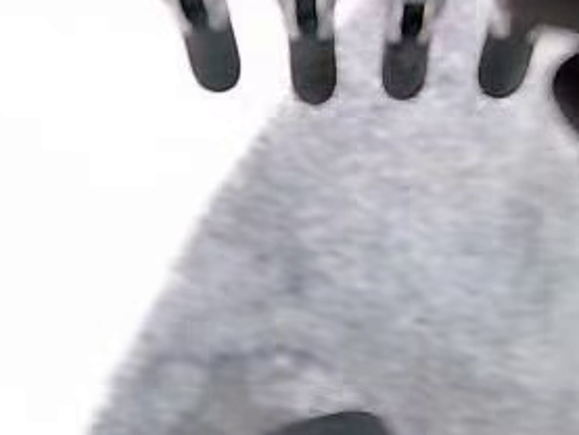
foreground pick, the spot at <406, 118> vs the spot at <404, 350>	the spot at <404, 350>
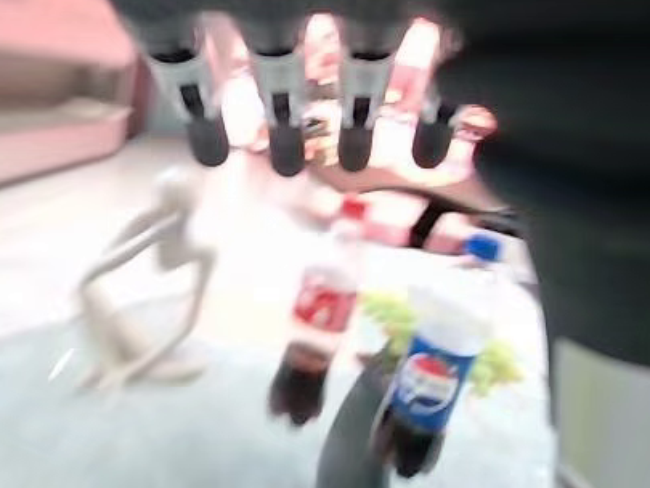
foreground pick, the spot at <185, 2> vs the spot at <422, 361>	the spot at <185, 2>
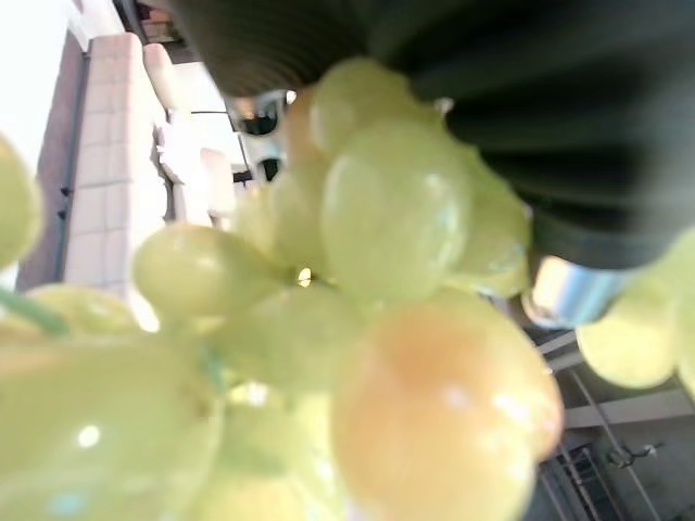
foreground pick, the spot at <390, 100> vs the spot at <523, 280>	the spot at <390, 100>
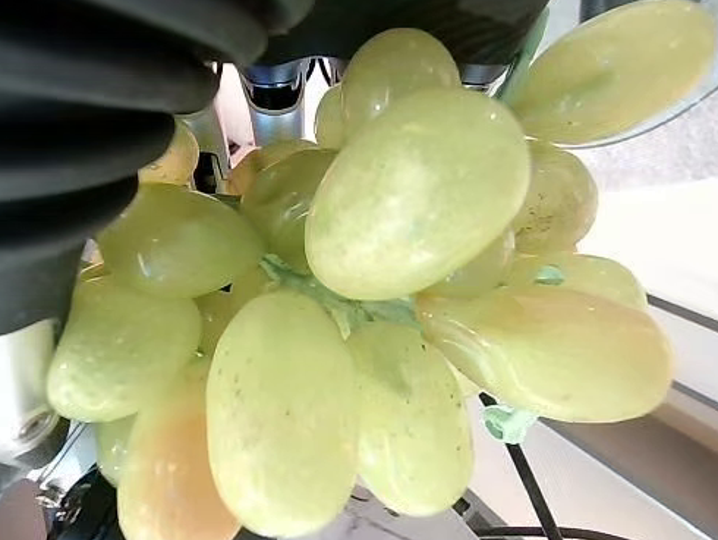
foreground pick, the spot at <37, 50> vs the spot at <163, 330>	the spot at <37, 50>
